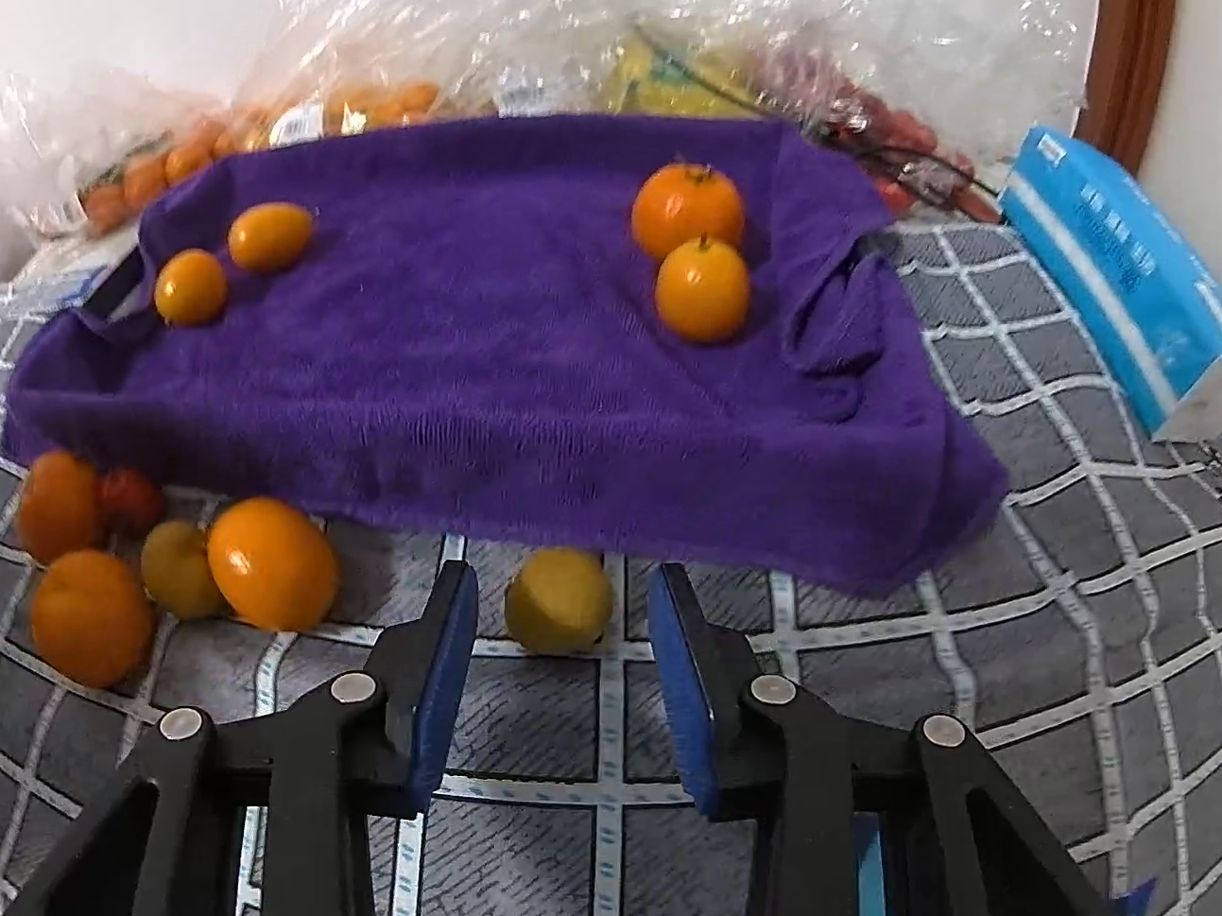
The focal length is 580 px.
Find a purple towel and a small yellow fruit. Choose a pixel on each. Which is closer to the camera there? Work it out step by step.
Purple towel: pixel (506, 355), depth ≈ 19.3 cm
Small yellow fruit: pixel (558, 601), depth ≈ 12.2 cm
Depths: 12.2 < 19.3
Closer to the camera: small yellow fruit
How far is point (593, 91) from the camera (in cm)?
28.2
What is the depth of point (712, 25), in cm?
24.9
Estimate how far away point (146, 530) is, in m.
0.15
